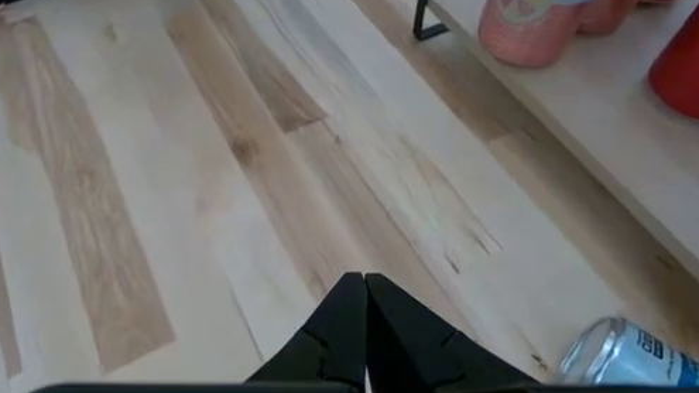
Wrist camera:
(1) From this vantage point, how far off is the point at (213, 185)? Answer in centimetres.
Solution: 34.1 cm.
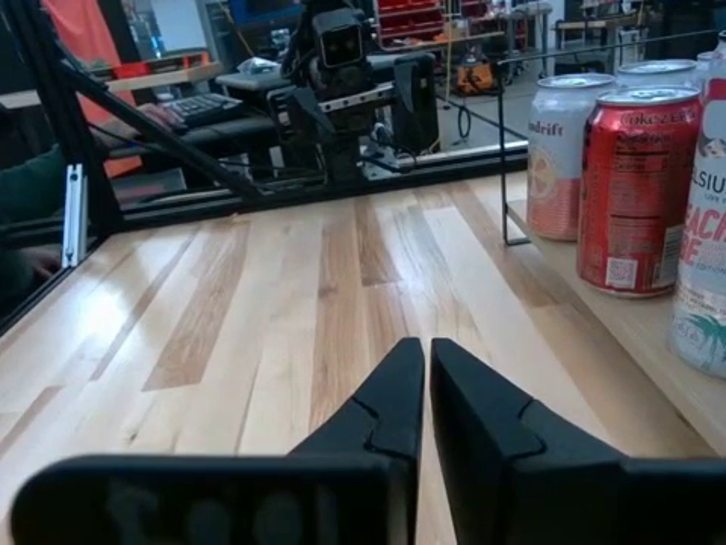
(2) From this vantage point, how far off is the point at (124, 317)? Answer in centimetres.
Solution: 49.8 cm.
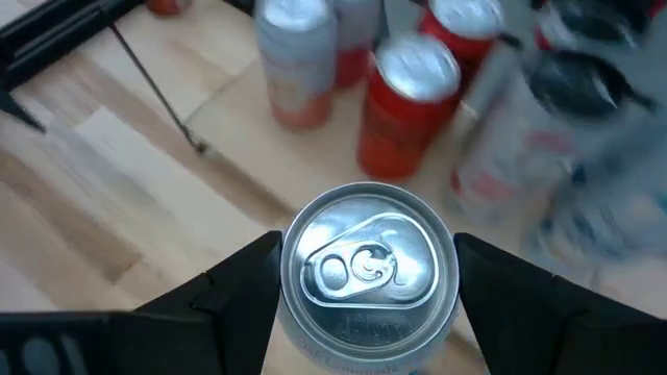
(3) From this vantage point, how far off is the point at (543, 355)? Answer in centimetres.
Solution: 6.5 cm.
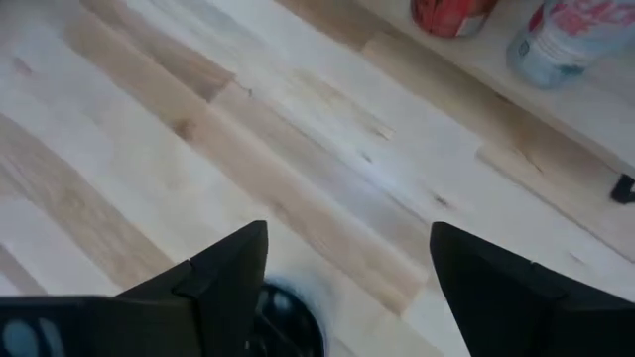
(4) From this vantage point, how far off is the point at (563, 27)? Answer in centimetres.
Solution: 20.5 cm.
